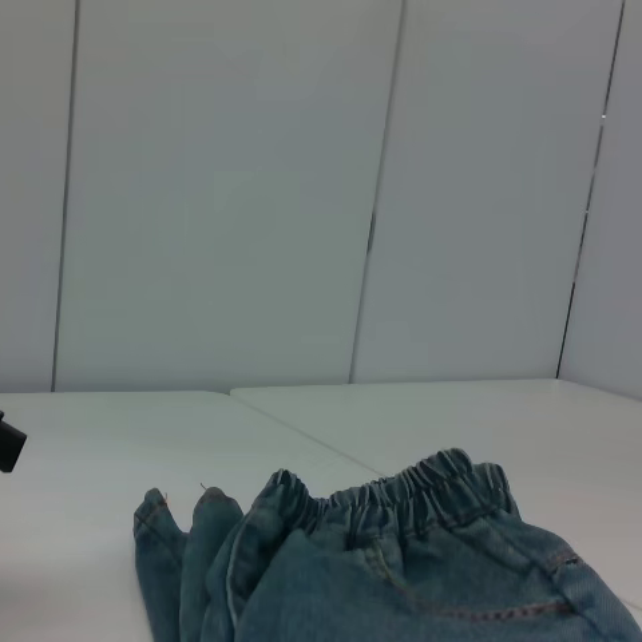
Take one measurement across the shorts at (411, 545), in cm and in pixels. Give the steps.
Real size ≈ 23.7 cm
Opposite edges: (134, 545), (569, 545)
Size in the image = 569 − 134 = 435 px
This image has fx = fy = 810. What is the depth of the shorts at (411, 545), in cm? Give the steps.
Distance = focal length × real size / size in the image = 810 × 23.7 / 435 = 44.1 cm
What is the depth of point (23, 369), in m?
0.843
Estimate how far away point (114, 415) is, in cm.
78.8
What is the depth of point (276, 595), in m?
0.361
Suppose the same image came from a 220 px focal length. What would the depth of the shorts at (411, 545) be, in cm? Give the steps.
Distance = focal length × real size / size in the image = 220 × 23.7 / 435 = 12.0 cm
